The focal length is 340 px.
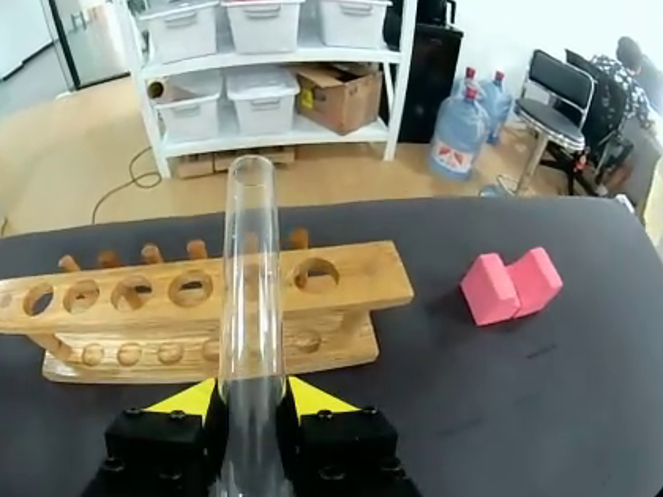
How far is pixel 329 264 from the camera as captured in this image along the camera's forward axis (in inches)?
6.43

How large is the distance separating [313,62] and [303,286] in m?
1.577

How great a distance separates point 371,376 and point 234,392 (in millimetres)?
141

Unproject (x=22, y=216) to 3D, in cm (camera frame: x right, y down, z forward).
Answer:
(-167.5, -20.0, 125.1)

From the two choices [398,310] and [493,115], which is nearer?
[398,310]

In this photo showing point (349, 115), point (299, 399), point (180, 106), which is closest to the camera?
point (299, 399)

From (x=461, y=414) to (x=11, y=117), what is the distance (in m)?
4.062

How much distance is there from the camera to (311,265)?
0.536 feet

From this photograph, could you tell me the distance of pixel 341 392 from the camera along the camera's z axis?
0.670ft

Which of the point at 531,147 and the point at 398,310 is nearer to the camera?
the point at 398,310

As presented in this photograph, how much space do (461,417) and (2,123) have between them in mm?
4074

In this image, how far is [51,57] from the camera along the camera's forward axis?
2640 millimetres

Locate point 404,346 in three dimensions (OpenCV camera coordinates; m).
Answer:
(0.055, 0.069, 0.231)

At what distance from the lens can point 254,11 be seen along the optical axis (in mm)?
952

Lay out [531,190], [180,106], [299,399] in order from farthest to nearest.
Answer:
1. [531,190]
2. [180,106]
3. [299,399]

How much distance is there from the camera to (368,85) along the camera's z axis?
4.650 feet

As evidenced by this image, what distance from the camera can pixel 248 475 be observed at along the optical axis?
84 mm

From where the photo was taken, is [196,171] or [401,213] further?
[196,171]

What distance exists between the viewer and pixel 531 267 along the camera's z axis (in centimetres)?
24.9

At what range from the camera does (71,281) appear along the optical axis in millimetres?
136

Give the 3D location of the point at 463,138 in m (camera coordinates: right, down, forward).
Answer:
(0.656, -0.524, 1.468)

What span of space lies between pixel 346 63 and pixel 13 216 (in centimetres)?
200.5

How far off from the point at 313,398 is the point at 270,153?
1.579 meters
